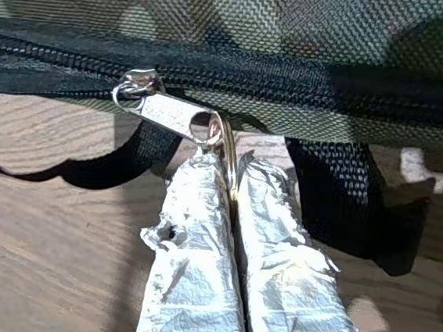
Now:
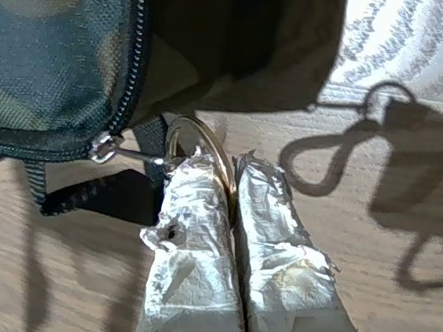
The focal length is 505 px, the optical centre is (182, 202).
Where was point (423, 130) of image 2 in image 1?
out of view
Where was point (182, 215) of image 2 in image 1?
on the gripper
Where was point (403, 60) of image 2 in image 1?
out of view
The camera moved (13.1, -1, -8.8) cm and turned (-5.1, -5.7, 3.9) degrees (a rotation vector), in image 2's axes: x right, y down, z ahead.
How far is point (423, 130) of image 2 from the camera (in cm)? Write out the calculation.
In image 1: out of view, so can't triangulate
Depth ≈ 27.5 cm
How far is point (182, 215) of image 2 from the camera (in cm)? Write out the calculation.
In image 1: it moves with the camera, so can't triangulate
Depth ≈ 10.0 cm
